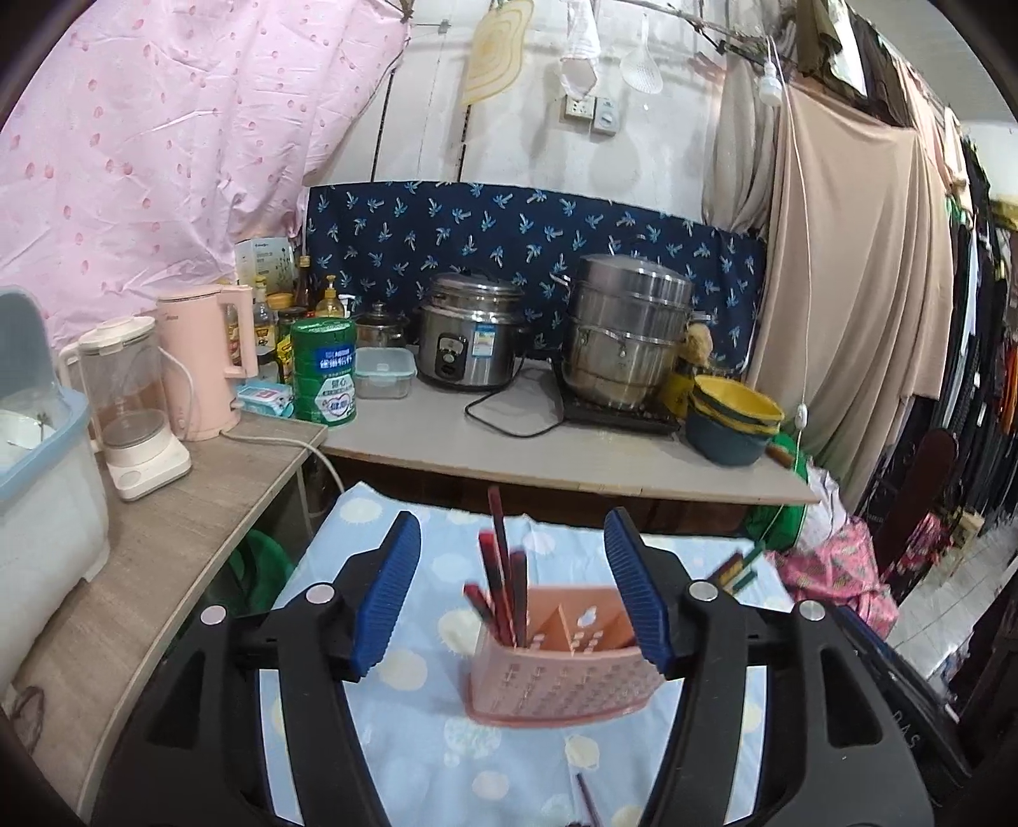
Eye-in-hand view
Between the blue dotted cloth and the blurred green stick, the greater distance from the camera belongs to the blue dotted cloth.
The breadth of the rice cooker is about 23.3 centimetres.
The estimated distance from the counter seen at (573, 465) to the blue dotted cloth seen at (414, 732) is 52.1 centimetres.
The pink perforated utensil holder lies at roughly 23.2 centimetres from the camera.
